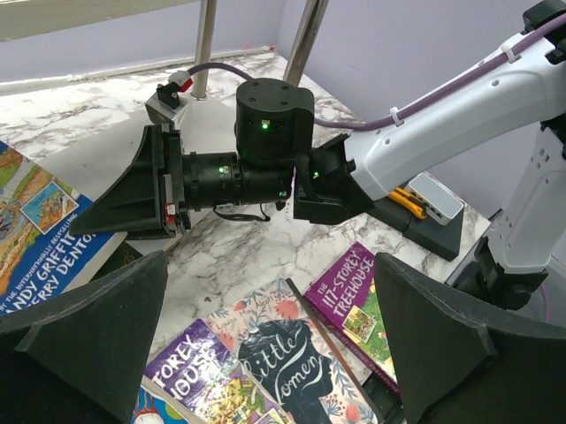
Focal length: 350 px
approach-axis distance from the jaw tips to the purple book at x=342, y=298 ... 141 millimeters
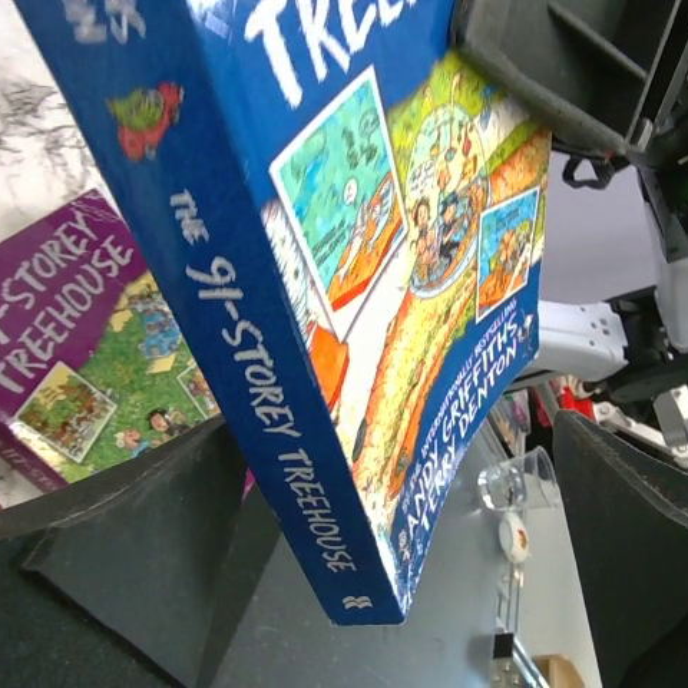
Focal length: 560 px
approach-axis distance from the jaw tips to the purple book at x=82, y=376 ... 98 millimeters
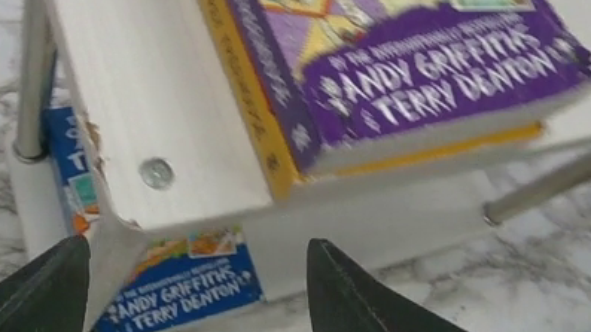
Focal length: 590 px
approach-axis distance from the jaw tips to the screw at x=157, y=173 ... 51 millimeters
